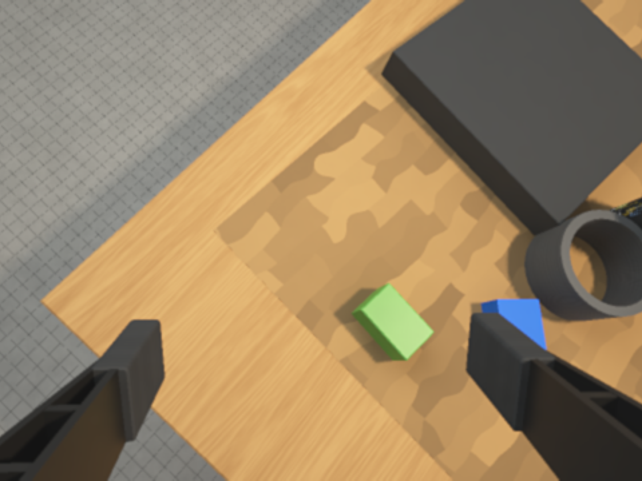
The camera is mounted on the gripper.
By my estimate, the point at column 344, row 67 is 18 inches from the camera.
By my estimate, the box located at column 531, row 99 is 17 inches from the camera.
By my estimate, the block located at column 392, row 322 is 14 inches from the camera.
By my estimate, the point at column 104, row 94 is 53 inches from the camera.
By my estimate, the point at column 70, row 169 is 50 inches from the camera.
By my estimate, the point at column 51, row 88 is 52 inches from the camera.
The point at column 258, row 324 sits 14 inches from the camera.
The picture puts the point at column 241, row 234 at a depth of 15 inches.
